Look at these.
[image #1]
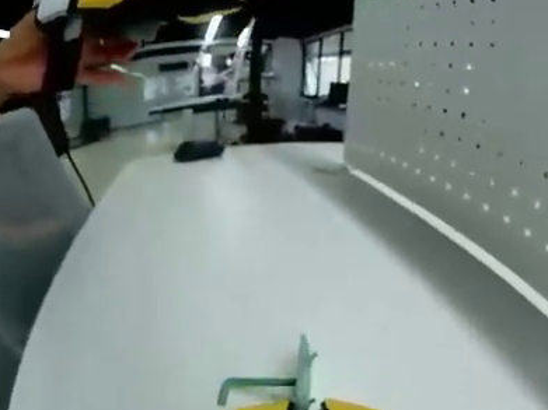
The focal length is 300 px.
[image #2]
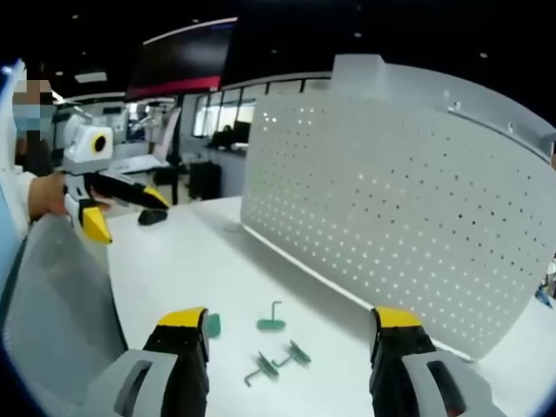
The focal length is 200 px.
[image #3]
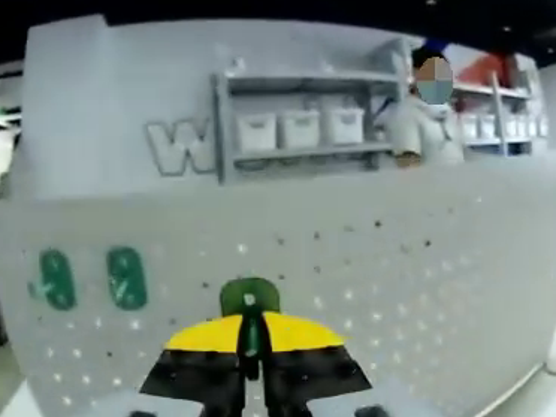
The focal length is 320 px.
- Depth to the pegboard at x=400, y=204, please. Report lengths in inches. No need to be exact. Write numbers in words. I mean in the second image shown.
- Eleven inches
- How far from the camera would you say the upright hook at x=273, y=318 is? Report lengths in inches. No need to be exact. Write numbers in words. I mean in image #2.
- Eleven inches
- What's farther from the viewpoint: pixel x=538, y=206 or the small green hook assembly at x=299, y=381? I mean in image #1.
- Pixel x=538, y=206
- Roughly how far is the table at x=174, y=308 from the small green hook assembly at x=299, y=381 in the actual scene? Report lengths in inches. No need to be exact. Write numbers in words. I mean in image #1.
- Four inches
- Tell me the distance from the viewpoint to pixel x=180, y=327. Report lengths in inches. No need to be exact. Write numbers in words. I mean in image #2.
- Three inches
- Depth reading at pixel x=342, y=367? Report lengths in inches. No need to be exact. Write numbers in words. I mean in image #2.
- Eight inches
